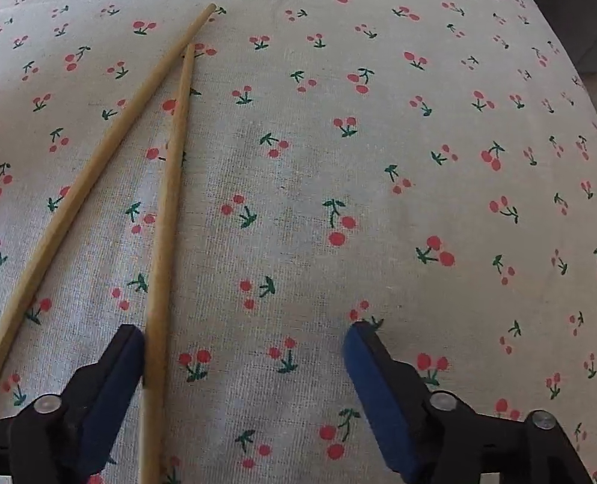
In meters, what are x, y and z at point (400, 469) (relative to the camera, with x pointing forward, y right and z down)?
(0.070, 0.025, 0.050)

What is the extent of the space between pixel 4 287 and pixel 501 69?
285mm

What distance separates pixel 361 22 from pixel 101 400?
21.4 cm

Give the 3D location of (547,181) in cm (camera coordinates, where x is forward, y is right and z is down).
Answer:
(16.3, 13.3, -3.0)

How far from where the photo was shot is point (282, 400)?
11.6 cm

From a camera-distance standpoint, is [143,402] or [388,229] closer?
[143,402]

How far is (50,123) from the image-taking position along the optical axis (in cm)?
13.9

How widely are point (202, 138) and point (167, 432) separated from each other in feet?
0.37

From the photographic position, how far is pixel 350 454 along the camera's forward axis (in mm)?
112

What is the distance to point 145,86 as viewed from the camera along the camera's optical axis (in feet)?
0.49

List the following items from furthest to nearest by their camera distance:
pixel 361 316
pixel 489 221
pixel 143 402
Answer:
pixel 489 221, pixel 361 316, pixel 143 402

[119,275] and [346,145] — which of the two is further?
[346,145]

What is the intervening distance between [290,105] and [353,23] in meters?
0.08

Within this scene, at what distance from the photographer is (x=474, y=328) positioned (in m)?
0.13

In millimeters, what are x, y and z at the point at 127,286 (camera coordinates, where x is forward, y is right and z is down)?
(121, -60, 16)

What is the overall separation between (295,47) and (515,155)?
0.413ft

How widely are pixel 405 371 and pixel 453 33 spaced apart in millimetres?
206

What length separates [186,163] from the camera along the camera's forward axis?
0.14m

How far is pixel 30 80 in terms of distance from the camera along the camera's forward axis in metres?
0.15

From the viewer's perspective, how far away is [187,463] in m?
0.10

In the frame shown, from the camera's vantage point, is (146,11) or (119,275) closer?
(119,275)

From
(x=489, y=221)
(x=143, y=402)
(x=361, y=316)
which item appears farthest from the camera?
(x=489, y=221)

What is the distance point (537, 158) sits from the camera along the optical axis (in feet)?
0.55
